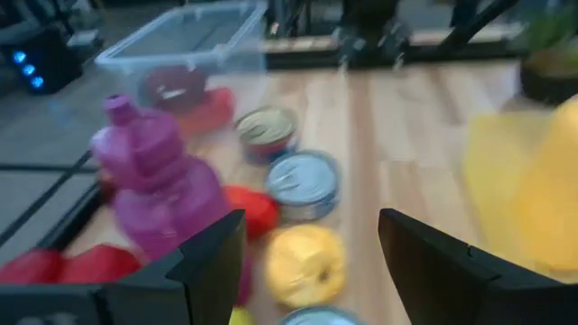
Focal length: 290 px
Q: Where's the purple bottle seen at 169,203 relative to the claw, left or right?
A: left
Q: How far must the fingertips go to be at the yellow lumpy fruit seen at 305,252? Roughly is fine. Say it as you would aloud.
A: five inches
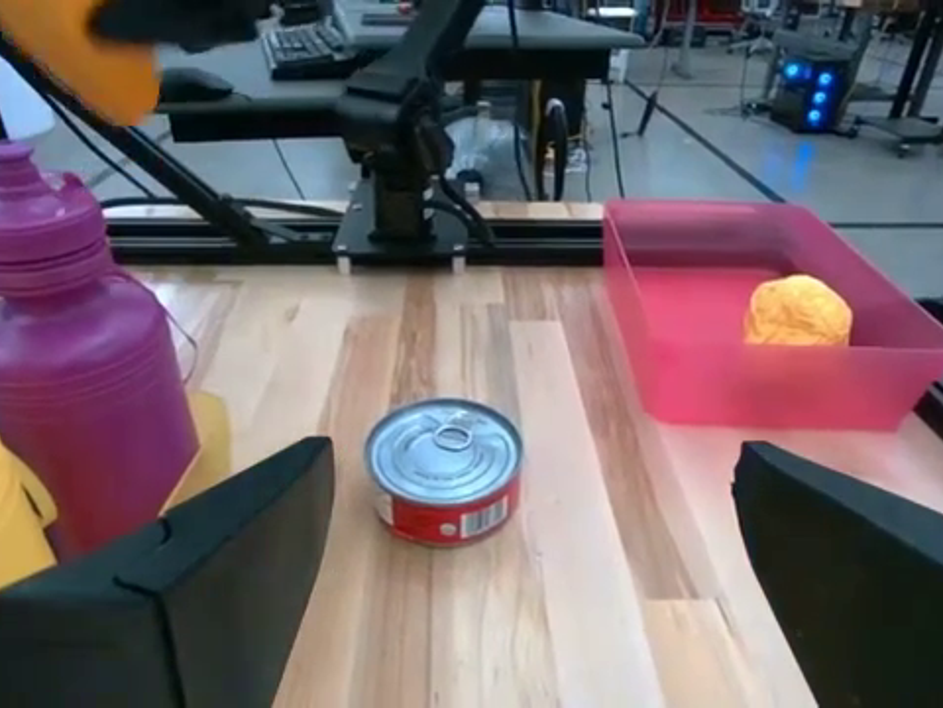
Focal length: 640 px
Q: Where's the red-labelled can seen at 444,443 relative to the claw, left or right?
A: left
